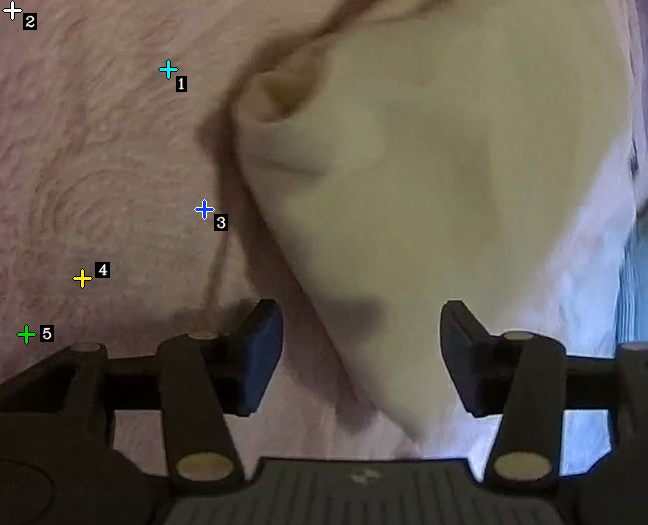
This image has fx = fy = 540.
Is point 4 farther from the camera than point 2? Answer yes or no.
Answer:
Yes
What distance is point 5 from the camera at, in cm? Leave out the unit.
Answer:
13.0
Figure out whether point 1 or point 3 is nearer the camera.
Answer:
point 1
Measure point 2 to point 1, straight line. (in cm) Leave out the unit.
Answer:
4.9
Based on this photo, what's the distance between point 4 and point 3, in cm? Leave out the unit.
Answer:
4.4
